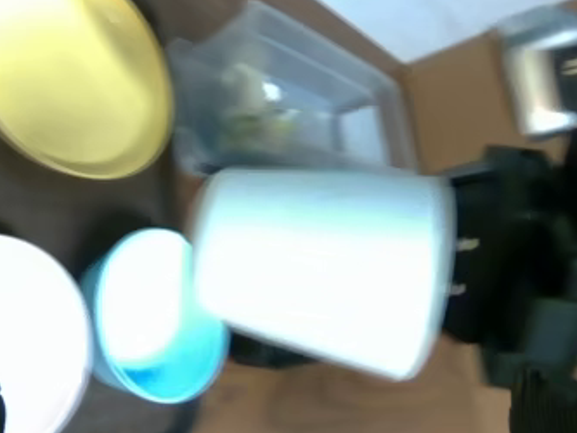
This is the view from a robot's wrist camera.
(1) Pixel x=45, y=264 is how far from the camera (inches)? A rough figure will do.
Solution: 13 inches.
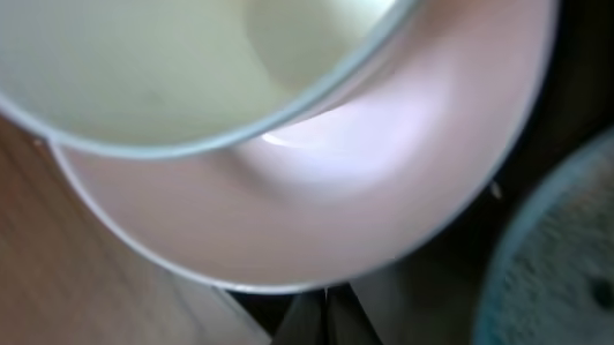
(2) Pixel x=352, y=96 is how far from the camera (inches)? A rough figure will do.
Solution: 5 inches.
